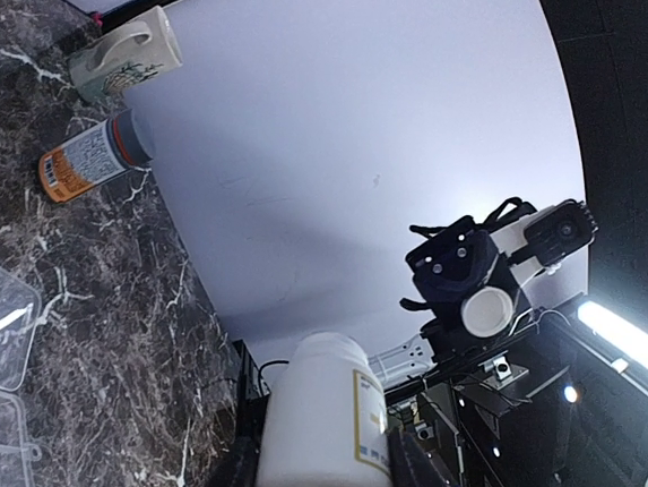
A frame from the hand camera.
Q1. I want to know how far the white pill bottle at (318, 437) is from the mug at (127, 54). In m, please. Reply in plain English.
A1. The white pill bottle at (318, 437) and the mug at (127, 54) are 0.478 meters apart.

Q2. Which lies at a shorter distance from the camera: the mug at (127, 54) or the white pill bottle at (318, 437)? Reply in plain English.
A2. The nearer to the camera, of the mug at (127, 54) and the white pill bottle at (318, 437), is the white pill bottle.

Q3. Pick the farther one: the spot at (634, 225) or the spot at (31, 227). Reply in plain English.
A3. Of the spot at (634, 225) and the spot at (31, 227), the more remote from the camera is the spot at (634, 225).

